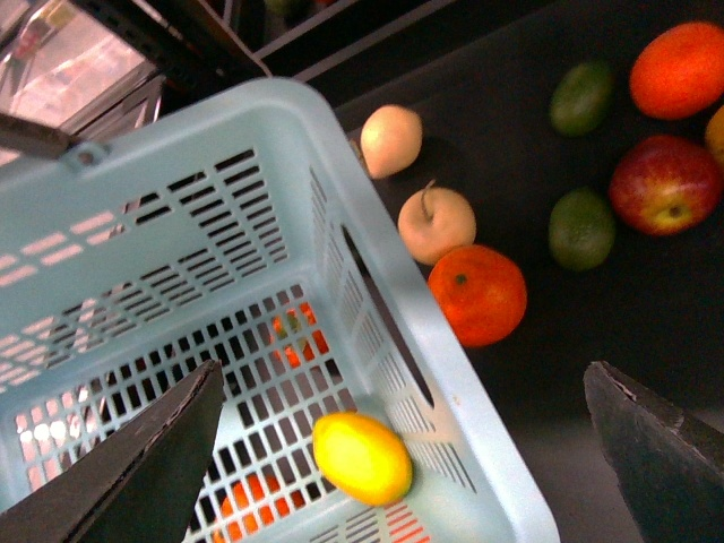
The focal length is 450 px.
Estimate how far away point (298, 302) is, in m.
0.401
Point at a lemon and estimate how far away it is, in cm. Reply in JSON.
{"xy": [360, 455], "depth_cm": 32.5}
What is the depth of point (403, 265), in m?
0.199
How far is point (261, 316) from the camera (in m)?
0.404
